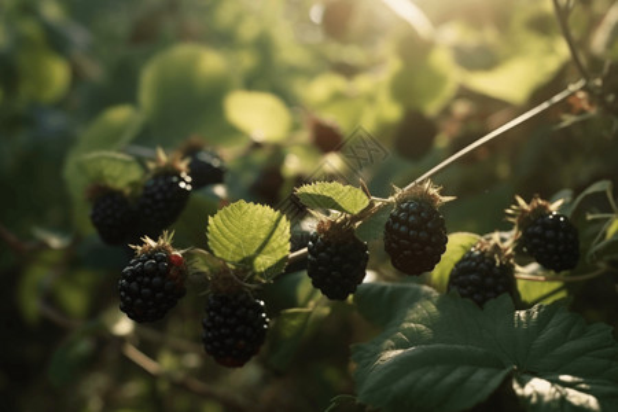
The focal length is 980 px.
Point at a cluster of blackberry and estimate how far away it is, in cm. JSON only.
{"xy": [154, 197], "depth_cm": 34.0}
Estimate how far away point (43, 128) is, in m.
0.62
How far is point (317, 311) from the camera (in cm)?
33.0
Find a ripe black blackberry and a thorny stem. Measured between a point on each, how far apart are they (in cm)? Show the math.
Ripe black blackberry: at (416, 231), depth ≈ 28.5 cm
Thorny stem: at (473, 147), depth ≈ 30.9 cm
Offset across the image ≈ 3.3 cm
Depth offset = 30.9 - 28.5 = 2.4 cm
Total distance = √(offset across the image² + depth offset²) = √(3.3² + 2.4²) = 4.1 cm
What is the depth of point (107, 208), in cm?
35.2
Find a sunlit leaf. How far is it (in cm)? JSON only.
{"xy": [184, 92], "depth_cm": 46.9}
